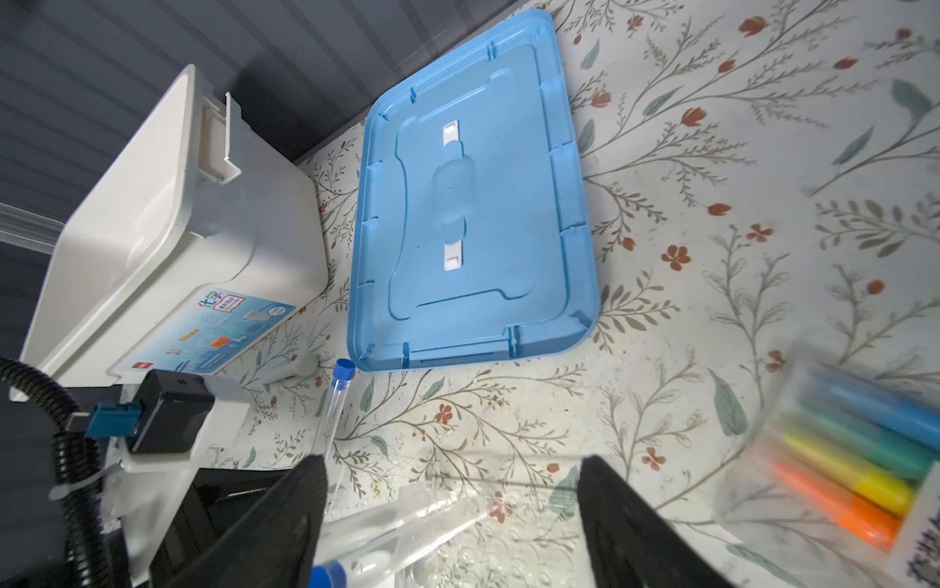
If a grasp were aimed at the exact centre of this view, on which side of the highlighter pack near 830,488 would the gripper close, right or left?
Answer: Left
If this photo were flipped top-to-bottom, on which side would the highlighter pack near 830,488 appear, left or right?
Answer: Right
